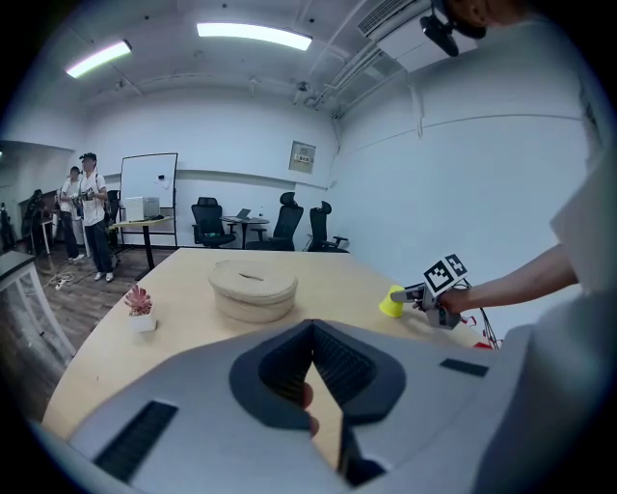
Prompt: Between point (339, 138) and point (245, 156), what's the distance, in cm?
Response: 184.0

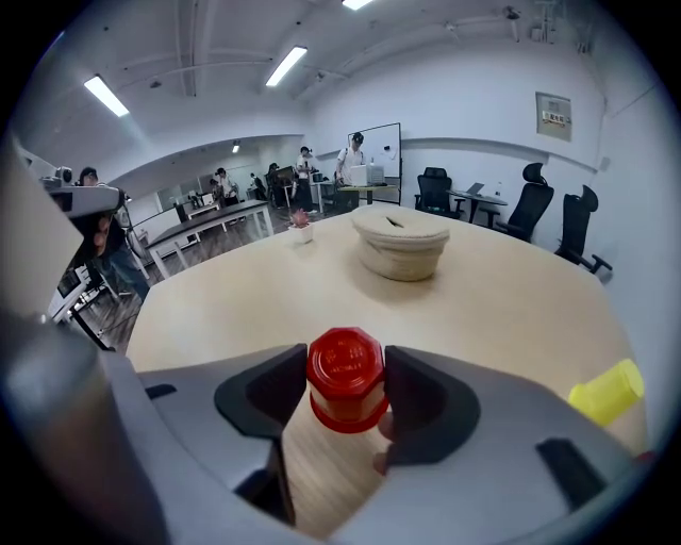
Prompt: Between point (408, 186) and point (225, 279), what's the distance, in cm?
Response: 298.7

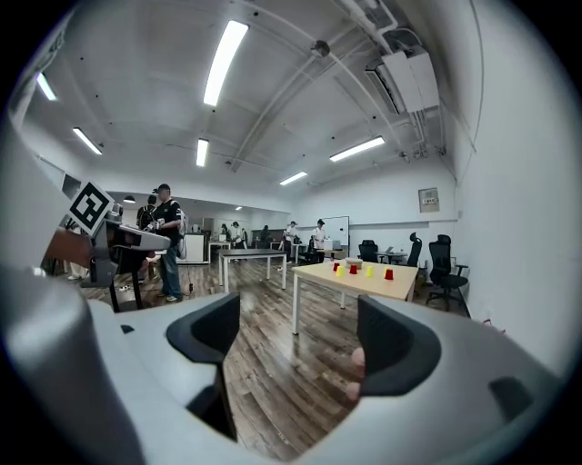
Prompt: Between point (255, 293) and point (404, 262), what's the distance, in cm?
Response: 340.9

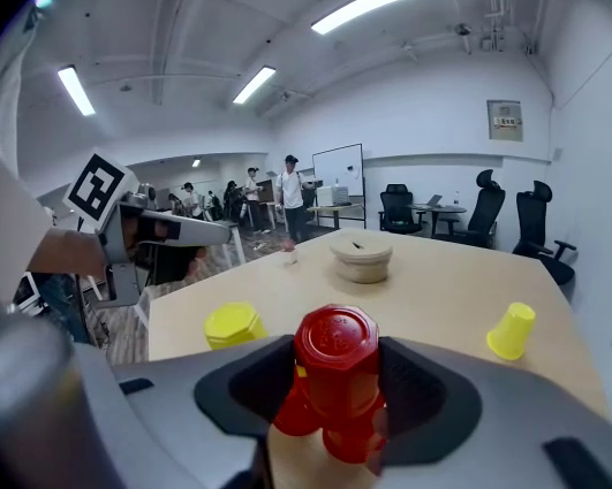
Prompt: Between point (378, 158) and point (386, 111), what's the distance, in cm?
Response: 78.7

